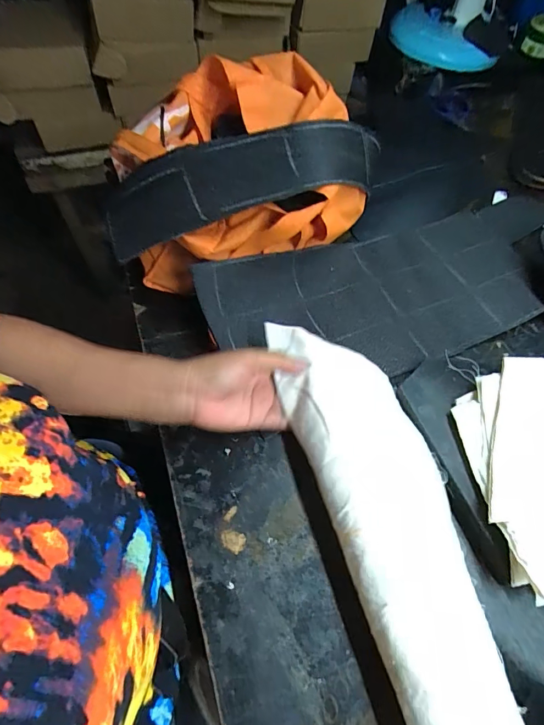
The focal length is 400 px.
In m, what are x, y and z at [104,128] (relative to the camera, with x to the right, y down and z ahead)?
(-0.417, -0.580, 0.981)

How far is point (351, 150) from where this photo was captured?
424 millimetres

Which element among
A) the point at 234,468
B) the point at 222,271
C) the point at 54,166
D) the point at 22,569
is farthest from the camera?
the point at 54,166

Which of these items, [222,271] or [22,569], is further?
[222,271]

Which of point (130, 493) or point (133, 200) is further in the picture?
point (133, 200)

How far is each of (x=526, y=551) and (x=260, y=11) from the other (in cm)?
108.6

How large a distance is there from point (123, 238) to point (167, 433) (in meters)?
0.216

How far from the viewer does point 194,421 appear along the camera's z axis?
0.356 m

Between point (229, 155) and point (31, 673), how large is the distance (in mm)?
423

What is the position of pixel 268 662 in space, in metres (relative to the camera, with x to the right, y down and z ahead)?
(-0.002, 0.238, 0.314)

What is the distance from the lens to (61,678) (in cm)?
19.3

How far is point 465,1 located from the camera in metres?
0.955

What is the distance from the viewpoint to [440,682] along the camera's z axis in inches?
10.80

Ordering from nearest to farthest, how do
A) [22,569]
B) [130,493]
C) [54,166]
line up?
[22,569], [130,493], [54,166]

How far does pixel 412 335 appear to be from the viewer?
18.33 inches

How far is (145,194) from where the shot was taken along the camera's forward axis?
1.353 feet

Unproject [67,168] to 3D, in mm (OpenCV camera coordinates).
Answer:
(-542, -514, 1049)

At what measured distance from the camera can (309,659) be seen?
0.316 m

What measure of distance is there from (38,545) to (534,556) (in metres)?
0.364

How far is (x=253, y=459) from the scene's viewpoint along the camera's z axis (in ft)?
1.293

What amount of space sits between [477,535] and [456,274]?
0.320 metres

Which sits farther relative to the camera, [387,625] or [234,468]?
[234,468]

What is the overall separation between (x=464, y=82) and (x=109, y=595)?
1276 mm
